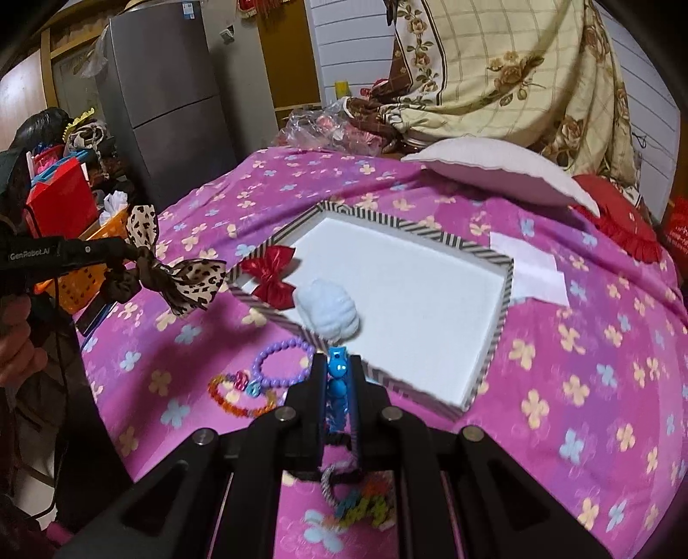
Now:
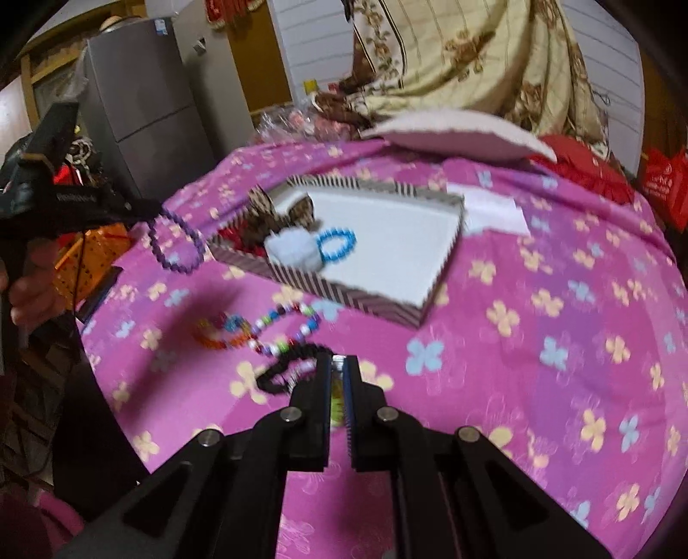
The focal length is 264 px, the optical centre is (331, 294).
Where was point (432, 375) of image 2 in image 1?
hidden
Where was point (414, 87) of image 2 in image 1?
[453, 104]
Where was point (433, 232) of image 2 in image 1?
[477, 298]
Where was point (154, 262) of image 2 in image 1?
hidden
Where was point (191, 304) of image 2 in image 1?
[205, 347]
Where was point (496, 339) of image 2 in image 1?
[526, 434]
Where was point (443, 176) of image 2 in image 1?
[486, 221]
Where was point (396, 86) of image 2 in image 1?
[433, 101]
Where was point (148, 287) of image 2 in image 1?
[156, 313]
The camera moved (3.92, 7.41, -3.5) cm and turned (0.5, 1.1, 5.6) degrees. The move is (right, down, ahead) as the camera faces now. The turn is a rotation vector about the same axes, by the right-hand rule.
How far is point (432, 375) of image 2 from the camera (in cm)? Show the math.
In image 1: hidden, so can't triangulate
Estimated depth ≈ 20.8 cm
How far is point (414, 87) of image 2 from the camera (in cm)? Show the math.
In image 1: (453, 104)
Lens distortion: too large to triangulate
Estimated depth ≈ 71.5 cm
